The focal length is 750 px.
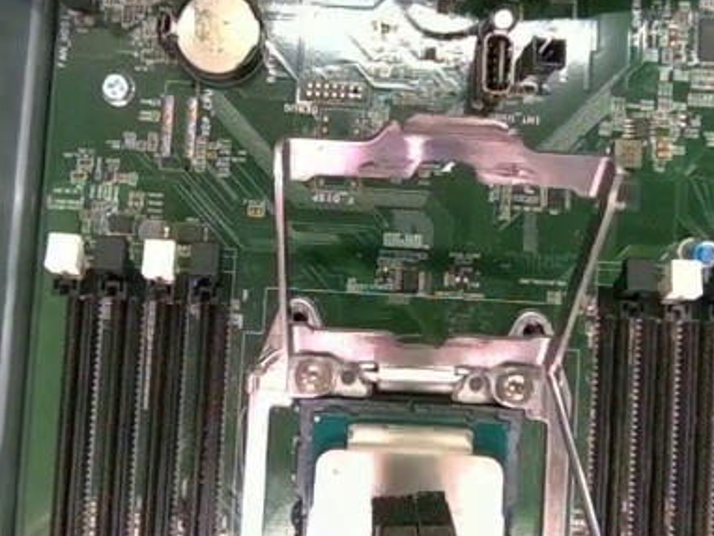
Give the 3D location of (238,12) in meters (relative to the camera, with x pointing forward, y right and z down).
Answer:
(0.171, -0.028, -0.060)

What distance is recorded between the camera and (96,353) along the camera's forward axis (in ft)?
0.57

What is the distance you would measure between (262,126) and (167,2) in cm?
3.8

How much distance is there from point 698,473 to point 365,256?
0.305ft

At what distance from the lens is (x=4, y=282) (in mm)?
168

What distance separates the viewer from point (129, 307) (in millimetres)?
172

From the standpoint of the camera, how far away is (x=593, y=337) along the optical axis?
17.6cm

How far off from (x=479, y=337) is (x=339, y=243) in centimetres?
4.0

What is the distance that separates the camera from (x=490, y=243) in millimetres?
177

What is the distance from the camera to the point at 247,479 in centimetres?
17.5

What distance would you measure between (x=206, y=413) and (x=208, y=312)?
0.077ft

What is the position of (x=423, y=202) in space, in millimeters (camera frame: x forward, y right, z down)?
(177, 16, -16)

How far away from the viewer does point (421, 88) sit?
0.18 meters

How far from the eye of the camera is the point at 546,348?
0.17 meters

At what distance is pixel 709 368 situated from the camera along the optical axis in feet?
0.57

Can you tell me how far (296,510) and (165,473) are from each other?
0.03m

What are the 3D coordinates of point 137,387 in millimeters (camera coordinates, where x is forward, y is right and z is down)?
(174, -51, 27)

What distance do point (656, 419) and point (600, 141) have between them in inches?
2.65
